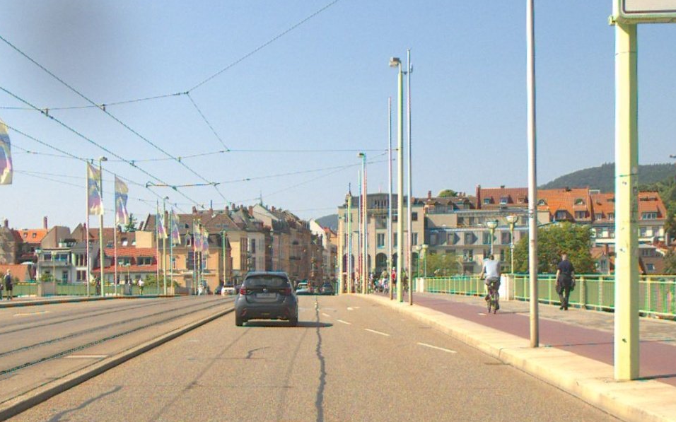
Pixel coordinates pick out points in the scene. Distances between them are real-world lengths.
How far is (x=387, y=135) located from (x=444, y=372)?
41915 mm

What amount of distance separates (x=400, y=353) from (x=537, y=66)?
18.4 ft

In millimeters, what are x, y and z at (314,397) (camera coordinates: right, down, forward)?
(-291, 2187, 13972)

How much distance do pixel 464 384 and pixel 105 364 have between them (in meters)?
5.54

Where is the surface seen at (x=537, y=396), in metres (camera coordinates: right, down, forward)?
(2.46, 2.20, 14.21)

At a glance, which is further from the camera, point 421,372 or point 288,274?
point 288,274

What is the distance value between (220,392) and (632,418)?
5.17 m

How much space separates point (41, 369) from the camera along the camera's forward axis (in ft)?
54.1

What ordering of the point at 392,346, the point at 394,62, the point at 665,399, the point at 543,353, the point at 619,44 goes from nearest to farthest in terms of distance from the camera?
1. the point at 665,399
2. the point at 619,44
3. the point at 543,353
4. the point at 392,346
5. the point at 394,62

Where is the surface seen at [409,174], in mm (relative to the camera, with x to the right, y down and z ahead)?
(2886, -1422, 46916)

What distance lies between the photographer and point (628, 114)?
47.7 feet

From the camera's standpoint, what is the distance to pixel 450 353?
21451 mm

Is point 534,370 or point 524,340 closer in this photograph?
point 534,370

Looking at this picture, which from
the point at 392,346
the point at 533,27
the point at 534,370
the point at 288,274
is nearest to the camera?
the point at 534,370

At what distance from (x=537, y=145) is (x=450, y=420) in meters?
9.51

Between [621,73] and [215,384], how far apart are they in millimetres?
6526

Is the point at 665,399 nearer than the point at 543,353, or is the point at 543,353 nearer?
the point at 665,399

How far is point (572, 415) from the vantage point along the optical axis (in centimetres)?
1243

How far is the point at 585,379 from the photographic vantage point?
1458 cm

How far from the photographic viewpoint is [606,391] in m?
13.2

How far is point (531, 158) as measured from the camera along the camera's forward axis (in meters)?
20.4

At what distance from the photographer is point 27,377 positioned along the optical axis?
15213mm

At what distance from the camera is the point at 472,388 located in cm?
1519
